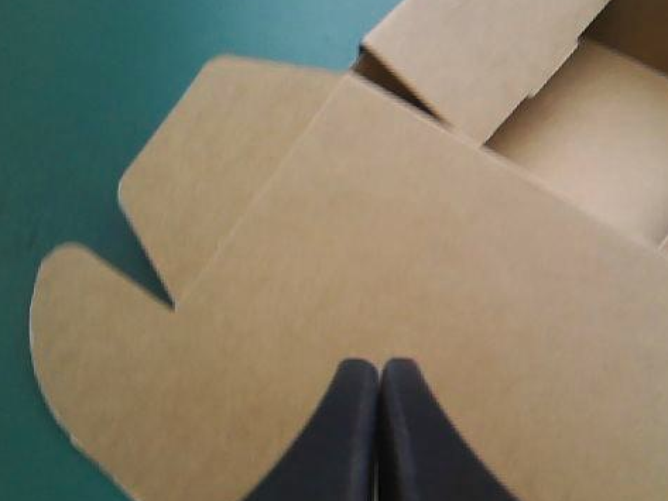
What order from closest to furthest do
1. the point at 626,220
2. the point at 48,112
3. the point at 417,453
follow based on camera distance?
1. the point at 417,453
2. the point at 626,220
3. the point at 48,112

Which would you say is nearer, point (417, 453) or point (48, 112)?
point (417, 453)

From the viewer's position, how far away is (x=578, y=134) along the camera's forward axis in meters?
0.485

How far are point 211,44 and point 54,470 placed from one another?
32.9 cm

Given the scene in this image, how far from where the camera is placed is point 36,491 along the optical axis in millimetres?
412

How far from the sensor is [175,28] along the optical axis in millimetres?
573

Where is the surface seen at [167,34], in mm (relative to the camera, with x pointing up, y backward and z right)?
(175, -570, -135)

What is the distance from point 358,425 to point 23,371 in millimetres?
404

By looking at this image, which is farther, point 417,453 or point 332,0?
point 332,0

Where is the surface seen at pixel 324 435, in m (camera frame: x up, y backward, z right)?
(-0.024, -0.092, -0.001)

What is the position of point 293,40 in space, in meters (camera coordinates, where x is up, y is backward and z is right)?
(0.168, -0.556, -0.033)

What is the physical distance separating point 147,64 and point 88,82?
4.7 cm

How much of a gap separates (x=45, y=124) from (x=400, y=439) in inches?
20.13

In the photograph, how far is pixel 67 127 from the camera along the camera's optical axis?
20.96 inches

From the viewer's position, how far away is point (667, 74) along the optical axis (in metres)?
0.499

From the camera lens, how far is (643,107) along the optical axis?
494 millimetres

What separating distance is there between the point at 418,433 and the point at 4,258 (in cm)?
45.6

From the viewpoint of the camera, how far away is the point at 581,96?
19.68 inches

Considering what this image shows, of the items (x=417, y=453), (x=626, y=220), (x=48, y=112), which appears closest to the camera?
(x=417, y=453)

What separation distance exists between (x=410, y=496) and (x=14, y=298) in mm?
446

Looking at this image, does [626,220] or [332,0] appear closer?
[626,220]

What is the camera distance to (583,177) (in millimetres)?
469

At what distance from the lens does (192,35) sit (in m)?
0.567
